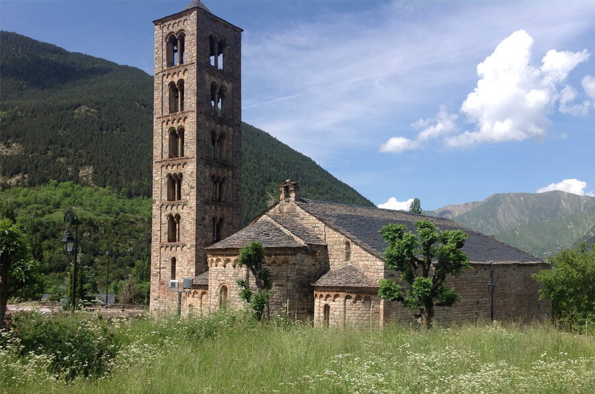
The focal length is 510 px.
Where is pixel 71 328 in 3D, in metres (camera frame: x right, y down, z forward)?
(-5.06, 2.93, 11.38)

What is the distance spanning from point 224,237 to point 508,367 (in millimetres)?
22221

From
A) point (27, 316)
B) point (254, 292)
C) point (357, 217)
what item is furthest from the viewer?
point (357, 217)

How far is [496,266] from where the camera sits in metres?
27.1

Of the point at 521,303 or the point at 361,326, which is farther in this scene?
the point at 521,303

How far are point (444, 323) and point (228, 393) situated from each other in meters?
16.4

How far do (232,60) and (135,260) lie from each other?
4375 cm

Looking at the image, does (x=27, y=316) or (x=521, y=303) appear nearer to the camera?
(x=27, y=316)

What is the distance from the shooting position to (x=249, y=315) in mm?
17688

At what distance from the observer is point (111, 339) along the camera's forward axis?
11734 millimetres

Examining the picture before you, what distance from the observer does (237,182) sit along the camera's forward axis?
31.8 metres

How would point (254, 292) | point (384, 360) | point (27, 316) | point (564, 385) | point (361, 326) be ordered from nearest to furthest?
1. point (564, 385)
2. point (384, 360)
3. point (27, 316)
4. point (361, 326)
5. point (254, 292)

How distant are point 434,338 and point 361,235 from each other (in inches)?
402

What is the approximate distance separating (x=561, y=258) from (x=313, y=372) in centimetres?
2315

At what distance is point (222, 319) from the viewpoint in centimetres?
1581

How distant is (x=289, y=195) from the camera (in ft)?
83.5

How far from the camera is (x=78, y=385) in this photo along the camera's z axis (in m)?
8.41

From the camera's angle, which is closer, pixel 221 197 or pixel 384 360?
pixel 384 360

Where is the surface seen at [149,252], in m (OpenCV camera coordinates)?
(-19.54, 7.30, 67.31)

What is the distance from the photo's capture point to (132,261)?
2685 inches

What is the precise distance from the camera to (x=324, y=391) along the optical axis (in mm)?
8242

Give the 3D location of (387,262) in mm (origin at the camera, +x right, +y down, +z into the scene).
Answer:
(3135, 2302, 17812)

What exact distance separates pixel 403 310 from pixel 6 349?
584 inches
